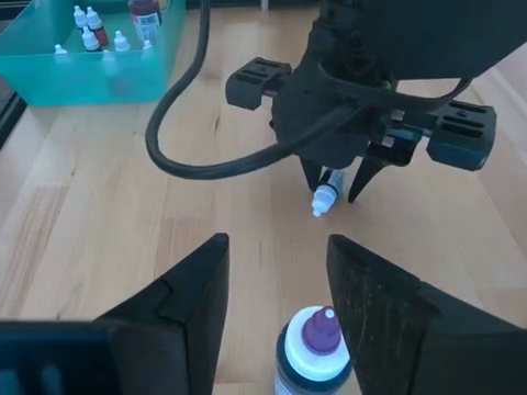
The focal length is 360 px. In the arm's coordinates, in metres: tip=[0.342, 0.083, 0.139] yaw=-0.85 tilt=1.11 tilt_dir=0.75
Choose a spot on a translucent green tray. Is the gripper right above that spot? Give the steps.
Translucent green tray: at (81, 77)
Going straight down, the gripper lands at: (278, 363)
Error right in the image ≈ -0.193 m
Error up in the image ≈ 0.296 m
Image right, in the arm's axes = (cos(yaw), sin(yaw)) = (cos(-0.85), sin(-0.85)) = (0.660, -0.751)
Image up, in the arm's axes = (-sin(yaw), cos(yaw)) = (0.751, 0.660)
Move = error right * image right + error up * image up = -0.193 * (0.660, -0.751) + 0.296 * (0.751, 0.660) = (0.095, 0.340) m
Target = tip + move = (0.342, 0.083) + (0.095, 0.340) = (0.437, 0.423) m
Length of the move = sqrt(0.095^2 + 0.340^2) = 0.353 m
Lined up (within 0.02 m)? 0.353 >= 0.02, so no
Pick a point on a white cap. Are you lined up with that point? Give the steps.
White cap: at (120, 37)
Going straight down, the gripper lands at: (278, 363)
Error right in the image ≈ -0.164 m
Error up in the image ≈ 0.366 m
Image right, in the arm's axes = (cos(yaw), sin(yaw)) = (cos(-0.85), sin(-0.85)) = (0.660, -0.751)
Image up, in the arm's axes = (-sin(yaw), cos(yaw)) = (0.751, 0.660)
Move = error right * image right + error up * image up = -0.164 * (0.660, -0.751) + 0.366 * (0.751, 0.660) = (0.167, 0.365) m
Target = tip + move = (0.342, 0.083) + (0.167, 0.365) = (0.509, 0.448) m
Length of the move = sqrt(0.167^2 + 0.365^2) = 0.401 m
Lined up (within 0.02 m)? 0.401 >= 0.02, so no
